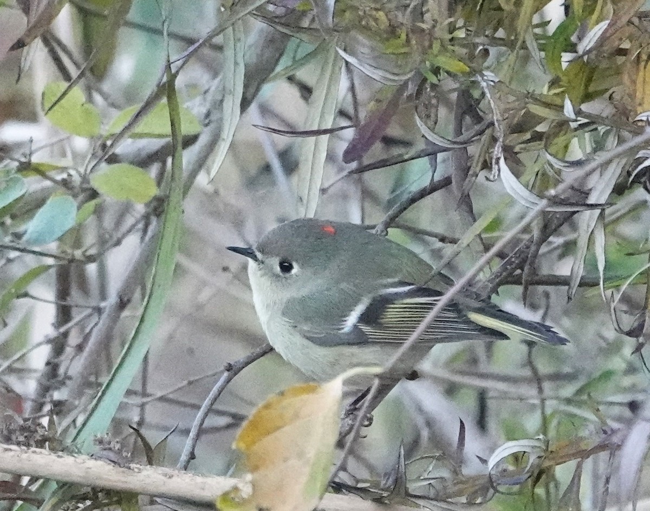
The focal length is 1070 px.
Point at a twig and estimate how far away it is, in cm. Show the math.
Pixel: (193, 166)
Endpoints: (68, 405), (273, 30)
Apparent size = sqrt((273 - 68)^2 + (405 - 30)^2) = 427 px
Physical size: about 12.0 cm
Distance = focal length * physical size / apparent size = 1070 * 12.0 / 427 = 30.1 cm
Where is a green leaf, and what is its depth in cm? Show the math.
Pixel: (153, 293)
Endpoints: (88, 450), (169, 69)
Apparent size = sqrt((169 - 88)^2 + (450 - 69)^2) = 390 px
Physical size: about 9.1 cm
Distance = focal length * physical size / apparent size = 1070 * 9.1 / 390 = 25.0 cm
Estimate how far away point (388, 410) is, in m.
0.408
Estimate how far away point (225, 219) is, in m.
0.419
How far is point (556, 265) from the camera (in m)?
0.373
